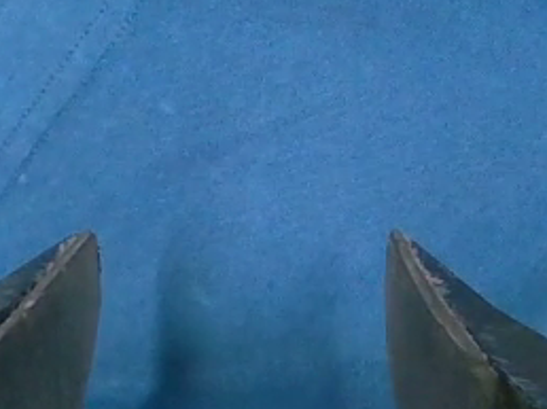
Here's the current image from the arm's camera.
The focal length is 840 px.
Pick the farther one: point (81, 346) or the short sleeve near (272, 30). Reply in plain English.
In this photo, of point (81, 346) and the short sleeve near (272, 30), the more distant one is the short sleeve near (272, 30).

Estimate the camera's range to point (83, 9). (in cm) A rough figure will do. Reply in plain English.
The estimated depth of point (83, 9) from the camera is 18 centimetres.

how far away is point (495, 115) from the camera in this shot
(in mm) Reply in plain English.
Point (495, 115) is at a depth of 185 millimetres.

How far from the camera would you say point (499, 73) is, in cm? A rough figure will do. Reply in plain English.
The depth of point (499, 73) is 18 centimetres.

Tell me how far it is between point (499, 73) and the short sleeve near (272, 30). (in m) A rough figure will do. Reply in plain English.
A string stretched from point (499, 73) to the short sleeve near (272, 30) would measure 0.05 metres.

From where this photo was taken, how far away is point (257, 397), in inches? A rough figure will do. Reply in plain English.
The distance from the camera to point (257, 397) is 8 inches.

